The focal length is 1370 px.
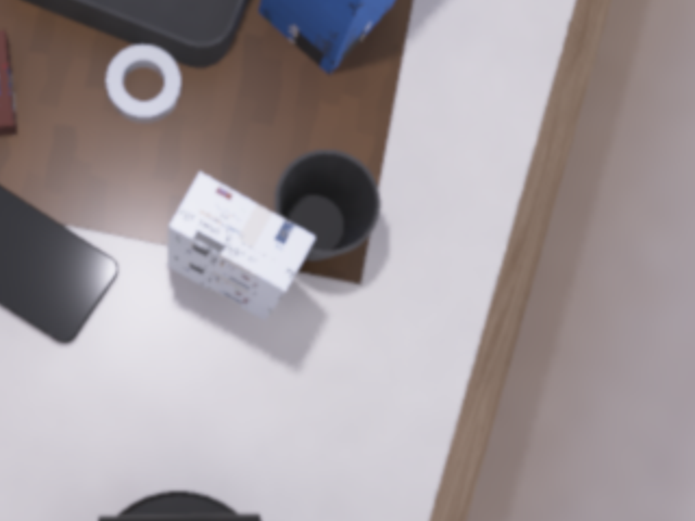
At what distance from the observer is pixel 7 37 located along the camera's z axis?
3.319ft

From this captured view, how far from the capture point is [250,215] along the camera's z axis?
2.838ft

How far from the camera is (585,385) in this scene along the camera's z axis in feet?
4.52

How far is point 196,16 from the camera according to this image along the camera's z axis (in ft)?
3.42

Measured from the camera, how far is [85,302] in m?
0.99
